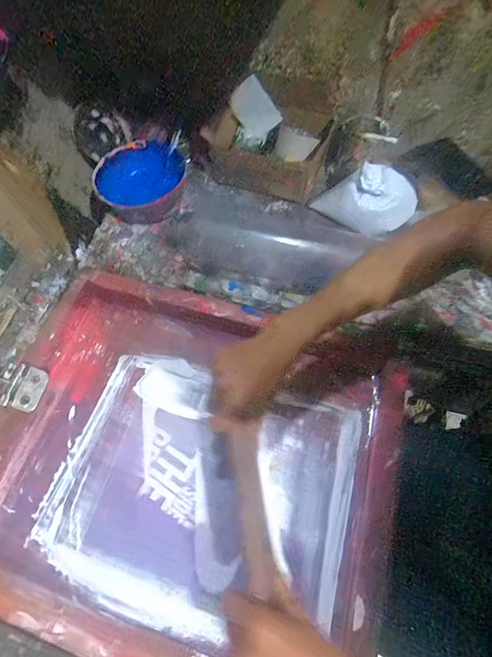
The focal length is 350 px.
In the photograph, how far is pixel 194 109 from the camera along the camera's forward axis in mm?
635

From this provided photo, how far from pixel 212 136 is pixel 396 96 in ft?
1.08

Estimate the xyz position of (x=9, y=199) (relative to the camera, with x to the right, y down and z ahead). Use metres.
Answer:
(-0.461, -0.251, 0.679)

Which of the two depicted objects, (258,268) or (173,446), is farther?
(258,268)

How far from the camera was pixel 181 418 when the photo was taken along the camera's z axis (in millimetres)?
514

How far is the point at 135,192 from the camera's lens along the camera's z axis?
673 millimetres

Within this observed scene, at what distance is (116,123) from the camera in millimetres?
702

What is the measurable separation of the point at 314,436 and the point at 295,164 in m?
0.47

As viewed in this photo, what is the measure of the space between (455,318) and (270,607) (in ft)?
1.52

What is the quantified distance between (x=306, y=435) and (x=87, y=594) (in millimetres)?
333

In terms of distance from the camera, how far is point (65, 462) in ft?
1.63

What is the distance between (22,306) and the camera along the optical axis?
554 mm

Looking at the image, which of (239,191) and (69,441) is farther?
(239,191)

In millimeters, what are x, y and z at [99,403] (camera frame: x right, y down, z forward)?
(-225, 116, 535)

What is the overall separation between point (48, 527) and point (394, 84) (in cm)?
84.7

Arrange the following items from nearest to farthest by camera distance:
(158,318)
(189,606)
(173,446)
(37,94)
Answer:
(189,606) < (173,446) < (158,318) < (37,94)

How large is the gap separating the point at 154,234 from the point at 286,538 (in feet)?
1.81

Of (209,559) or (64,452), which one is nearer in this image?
(209,559)

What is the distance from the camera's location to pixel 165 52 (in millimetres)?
568

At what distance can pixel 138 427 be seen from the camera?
20.22 inches

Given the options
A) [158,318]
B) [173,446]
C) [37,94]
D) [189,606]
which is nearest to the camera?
[189,606]

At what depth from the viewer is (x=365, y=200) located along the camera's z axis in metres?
0.60

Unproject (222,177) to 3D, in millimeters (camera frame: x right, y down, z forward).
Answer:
(-47, -298, 688)
